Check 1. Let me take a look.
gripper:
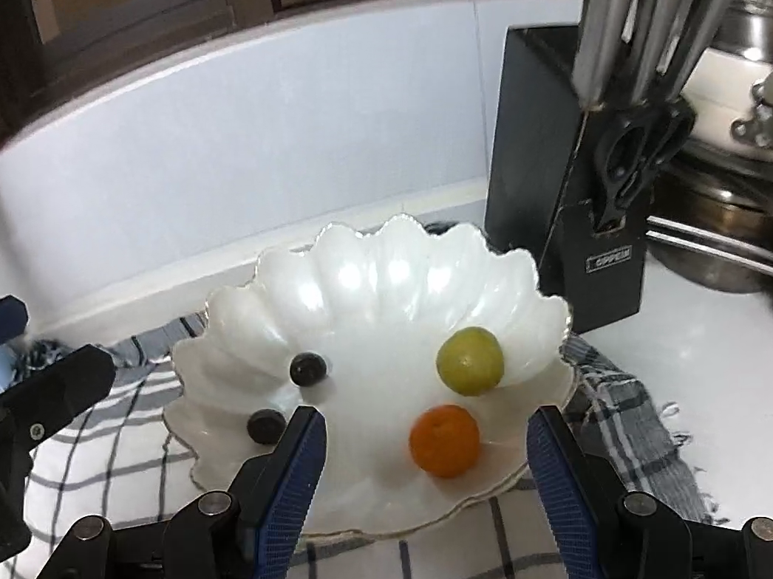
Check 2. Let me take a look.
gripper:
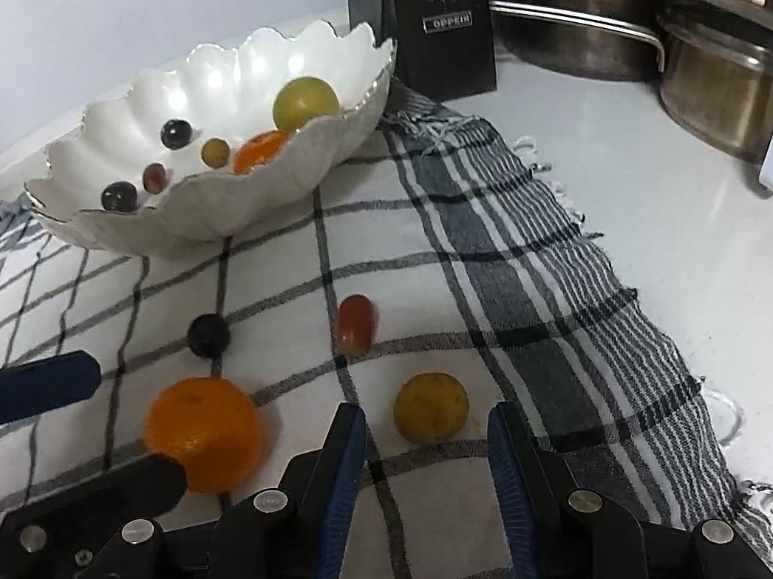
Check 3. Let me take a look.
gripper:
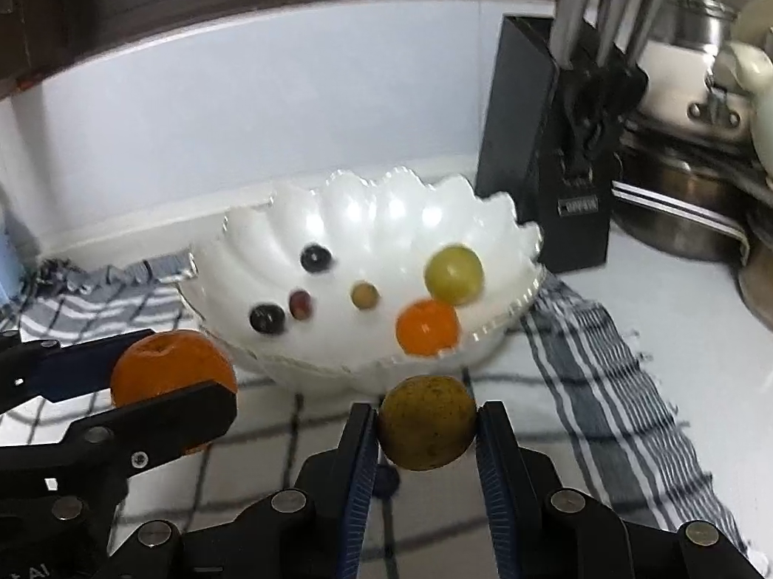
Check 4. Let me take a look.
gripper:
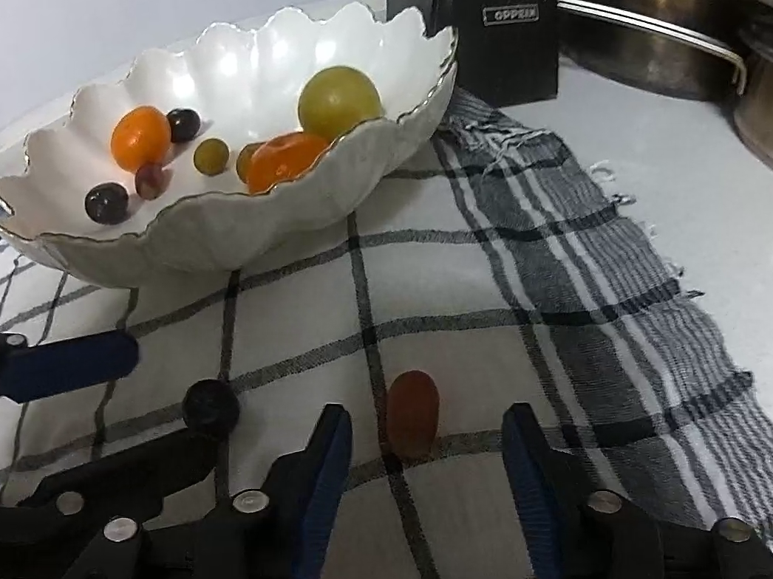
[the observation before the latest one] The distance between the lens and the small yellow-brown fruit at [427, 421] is 0.11 m.
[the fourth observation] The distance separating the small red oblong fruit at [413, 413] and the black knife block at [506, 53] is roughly 0.25 m.
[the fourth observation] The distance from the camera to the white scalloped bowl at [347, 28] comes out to 0.29 m.
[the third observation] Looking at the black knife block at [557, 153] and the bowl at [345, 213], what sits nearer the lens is the black knife block.
